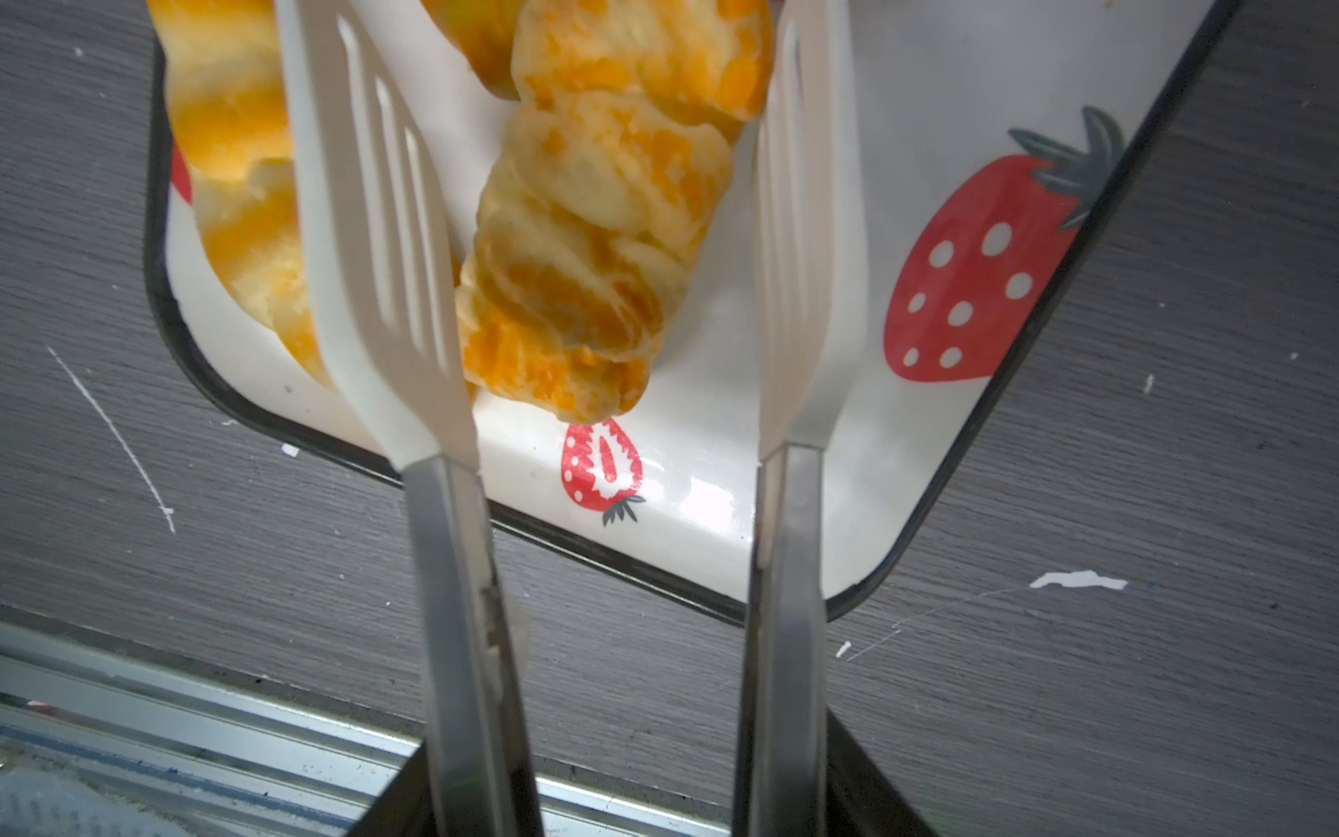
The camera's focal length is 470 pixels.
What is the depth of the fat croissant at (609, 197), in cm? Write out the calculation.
Physical span ≈ 5.5 cm
Edges: (491, 172), (710, 220)
Span in the image = √((710 − 491)² + (220 − 172)²) = 224 px
Depth = focal length × physical span / span in the image = 470 × 5.5 / 224 = 11.5 cm
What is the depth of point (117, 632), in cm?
21.9
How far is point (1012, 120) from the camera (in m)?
0.136
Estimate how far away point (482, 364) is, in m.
0.125
